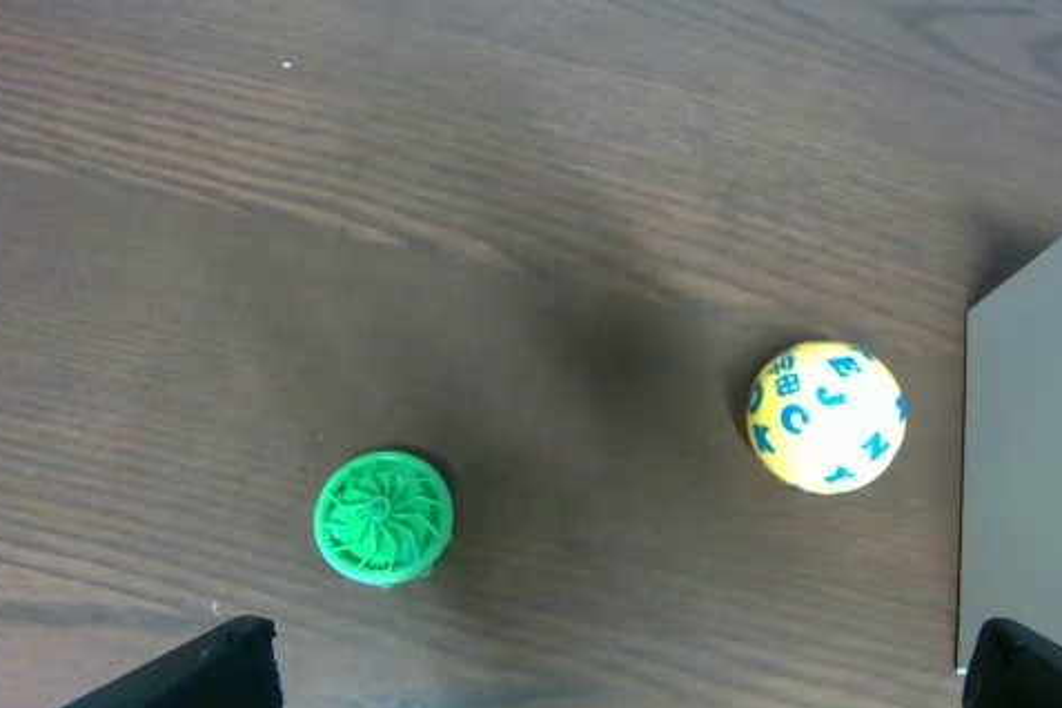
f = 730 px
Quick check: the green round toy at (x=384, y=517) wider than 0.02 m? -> yes
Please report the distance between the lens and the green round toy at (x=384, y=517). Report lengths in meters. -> 0.276 m
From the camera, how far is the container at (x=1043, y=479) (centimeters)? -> 29.0 cm
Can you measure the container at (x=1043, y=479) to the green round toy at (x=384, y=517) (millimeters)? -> 262 mm
